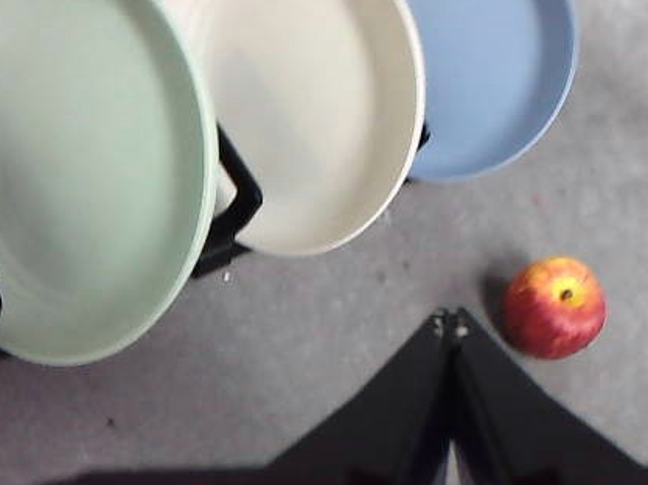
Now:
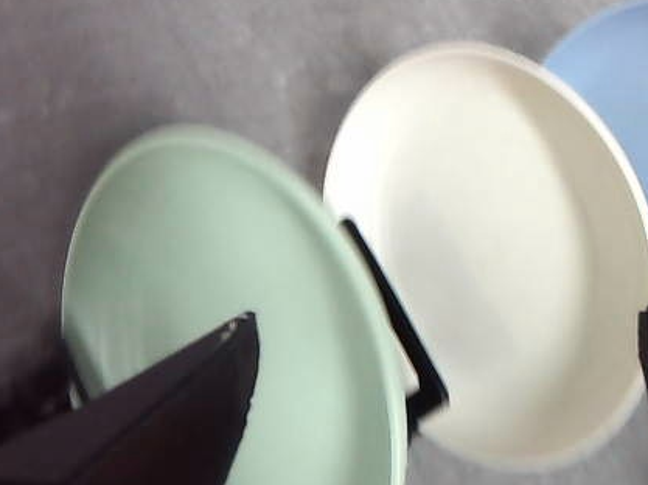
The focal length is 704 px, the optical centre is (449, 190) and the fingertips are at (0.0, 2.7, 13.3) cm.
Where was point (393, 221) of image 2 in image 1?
[218, 64]
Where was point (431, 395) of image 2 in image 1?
[247, 199]
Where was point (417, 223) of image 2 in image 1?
[238, 65]
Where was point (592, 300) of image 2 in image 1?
[378, 126]
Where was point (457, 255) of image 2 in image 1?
[273, 92]
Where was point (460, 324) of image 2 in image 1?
[275, 151]
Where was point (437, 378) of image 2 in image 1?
[252, 182]
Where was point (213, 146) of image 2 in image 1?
out of view
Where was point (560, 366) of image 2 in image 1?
[353, 170]
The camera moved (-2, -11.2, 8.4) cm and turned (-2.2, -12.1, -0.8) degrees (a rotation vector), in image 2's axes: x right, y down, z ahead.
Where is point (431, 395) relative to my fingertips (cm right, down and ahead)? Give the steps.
In image 1: (247, 199)
Lens distortion: small
Without the rotation = (247, 199) rotated by (2.2, 12.1, 0.8) degrees = (401, 170)
Shift in y = 170 - 395 = -225 px
Pixels from centre = 170 - 190 = -20 px
Depth = (focal length × move down - pixels from centre × move ahead) / shift = (704 × (-11.2) - (-20) × 8.4) / (-225) = (-7884.8 - (-168)) / (-225) = -7716.8 / (-225) = 34.3 cm
Right of the camera = (x - centre x) × depth / focal length = (431 - 449) × 34.3 / 704 = -0.9 cm
Down from the camera = (y - centre y) × depth / focal length = (395 - 190) × 34.3 / 704 = 10.0 cm
From the fingertips = (right, down, depth) - fingertips = (-0.9, 10.0, 34.3) - (0.0, 2.7, 13.3) = (-0.9, 7.3, 21.0) cm
Would the fingertips close on that exact spot? no
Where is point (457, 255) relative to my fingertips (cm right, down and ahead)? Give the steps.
In image 1: (273, 92)
Lens distortion: small
Without the rotation = (273, 92) rotated by (2.2, 12.1, 0.8) degrees = (426, 66)
Shift in y = 66 - 255 = -189 px
Pixels from centre = 66 - 190 = -124 px
Depth = (focal length × move down - pixels from centre × move ahead) / shift = (704 × (-11.2) - (-124) × 8.4) / (-189) = (-7884.8 - (-1041.6)) / (-189) = -6843.2 / (-189) = 36.2 cm
Right of the camera = (x - centre x) × depth / focal length = (457 - 449) × 36.2 / 704 = 0.4 cm
Down from the camera = (y - centre y) × depth / focal length = (255 - 190) × 36.2 / 704 = 3.3 cm
From the fingertips = (right, down, depth) - fingertips = (0.4, 3.3, 36.2) - (0.0, 2.7, 13.3) = (0.4, 0.6, 22.9) cm
Would the fingertips close on that exact spot? no
